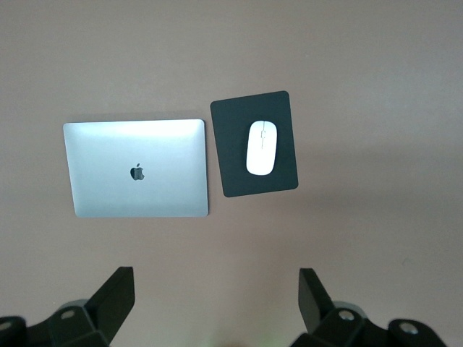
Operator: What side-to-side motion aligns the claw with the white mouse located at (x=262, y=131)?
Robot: Right by 6.8 centimetres.
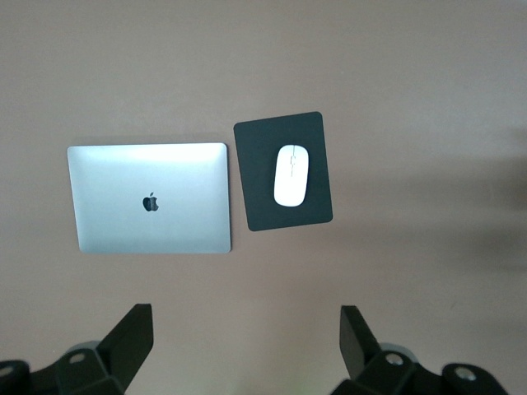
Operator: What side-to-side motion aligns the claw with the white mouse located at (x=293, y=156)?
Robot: Right by 5.9 centimetres.
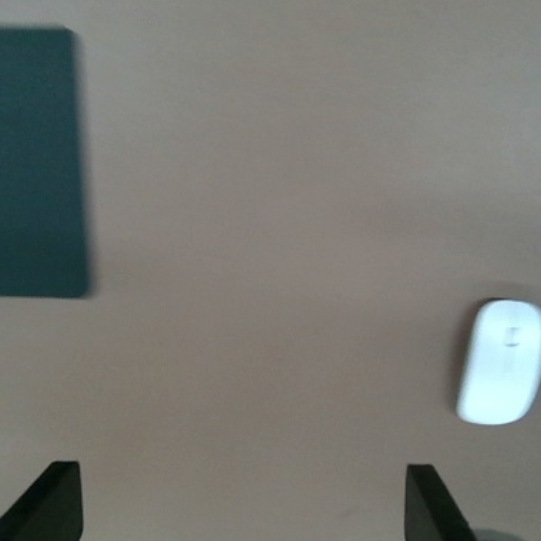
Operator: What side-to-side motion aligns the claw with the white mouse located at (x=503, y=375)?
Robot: Right by 19.5 centimetres.
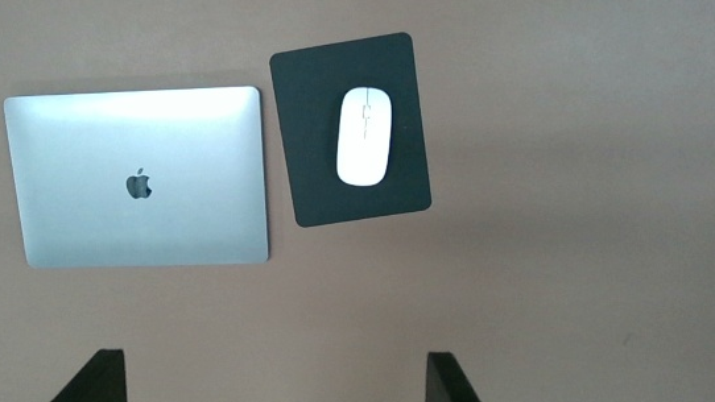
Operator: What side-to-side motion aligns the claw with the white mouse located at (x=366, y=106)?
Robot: Right by 7.4 centimetres.
